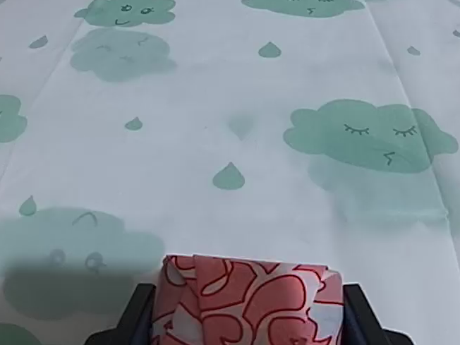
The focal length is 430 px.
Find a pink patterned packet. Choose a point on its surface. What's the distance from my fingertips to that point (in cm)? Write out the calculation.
Where the fingertips would meet: pixel (248, 299), depth ≈ 12.9 cm
Pink patterned packet: pixel (227, 320), depth ≈ 10.1 cm
Ahead = object depth − fingertip depth = 10.1 − 12.9 = -2.8 cm
Right of the fingertips ≈ -0.5 cm
Down from the fingertips ≈ -0.3 cm
Straight-line distance = √(ahead² + right² + down²) = √((-2.8)² + (-0.5)² + (-0.3)²) = 2.9 cm
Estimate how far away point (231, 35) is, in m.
0.222
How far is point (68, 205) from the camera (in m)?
0.152
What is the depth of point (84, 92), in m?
0.194
